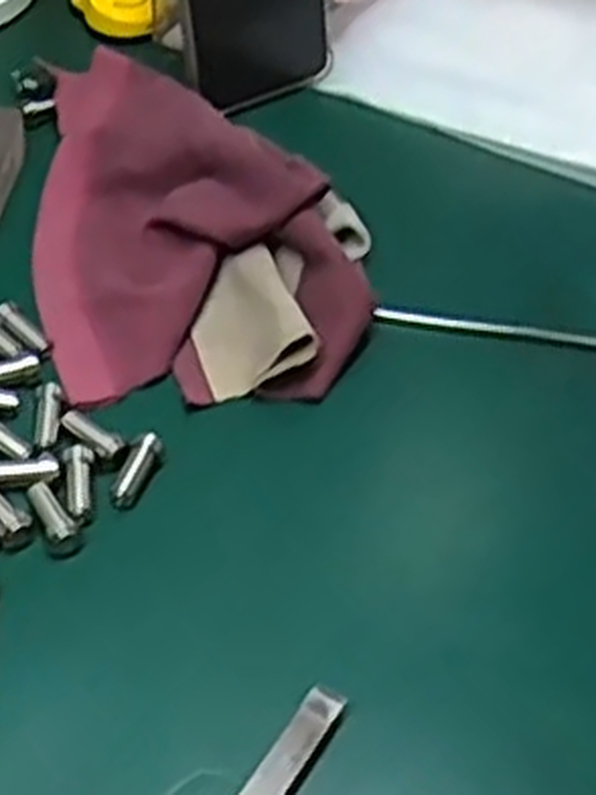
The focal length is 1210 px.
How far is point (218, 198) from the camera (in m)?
0.484
